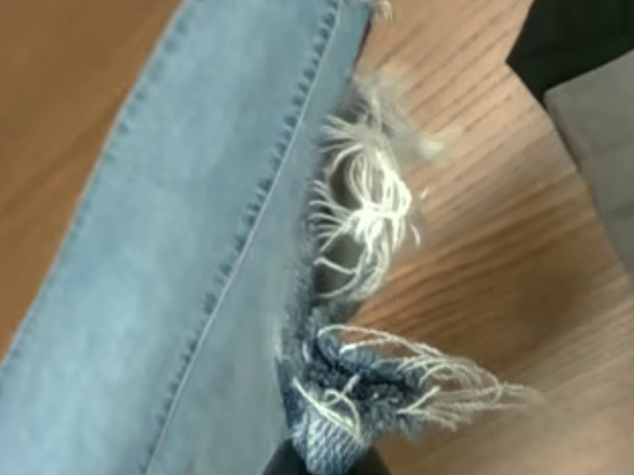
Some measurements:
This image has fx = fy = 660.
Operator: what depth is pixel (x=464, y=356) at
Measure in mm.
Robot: approx. 400 millimetres
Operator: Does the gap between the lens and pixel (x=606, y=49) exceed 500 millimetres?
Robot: no
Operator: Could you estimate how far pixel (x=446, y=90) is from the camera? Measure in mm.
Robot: approx. 389 millimetres
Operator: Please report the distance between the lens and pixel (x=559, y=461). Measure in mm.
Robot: approx. 380 millimetres
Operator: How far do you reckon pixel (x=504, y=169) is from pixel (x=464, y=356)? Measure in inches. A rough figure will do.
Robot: approx. 5 inches
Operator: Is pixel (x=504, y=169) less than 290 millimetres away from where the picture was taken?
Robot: no
